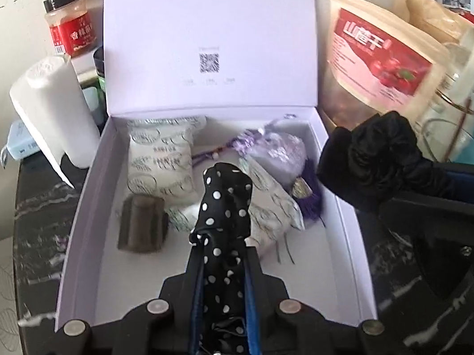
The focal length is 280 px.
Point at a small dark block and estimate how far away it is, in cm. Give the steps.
Position in the image: (142, 222)
Edge pixels: (139, 253), (147, 194)
Span in the image = √((147 − 139)² + (253 − 194)²) = 60 px
Actual span ≈ 5.3 cm
Distance = focal length × actual span ÷ span in the image = 280 × 5.3 ÷ 60 = 24.7 cm
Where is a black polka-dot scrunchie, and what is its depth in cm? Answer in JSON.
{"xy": [224, 221], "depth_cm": 11.5}
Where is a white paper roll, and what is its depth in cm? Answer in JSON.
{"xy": [52, 114], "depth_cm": 25.5}
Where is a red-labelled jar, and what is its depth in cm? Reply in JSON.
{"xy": [71, 22], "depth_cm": 34.0}
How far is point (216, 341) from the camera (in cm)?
9.8
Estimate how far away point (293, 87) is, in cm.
29.3
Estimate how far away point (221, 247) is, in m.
0.111
